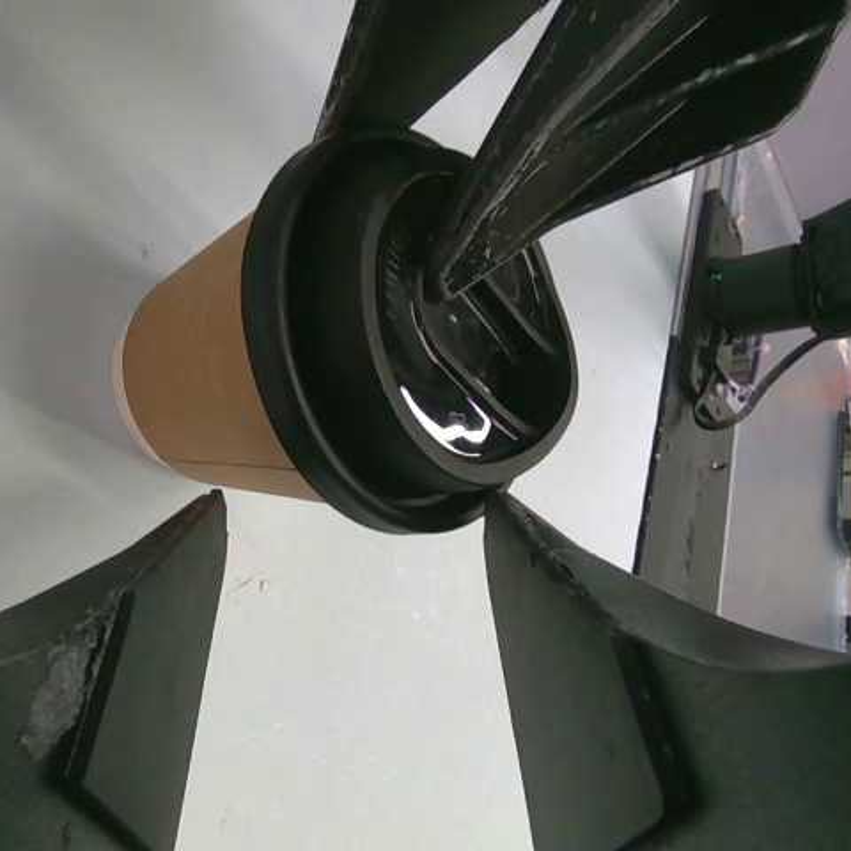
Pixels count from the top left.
Q: If x-coordinates increased from the right edge toward the left edge, would the black lid have a lower x-coordinate than the tan paper cup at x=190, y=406?
A: yes
Q: If someone pokes the left side of the black lid from the camera's perspective, does it slide closer or farther with respect to the tan paper cup?
A: farther
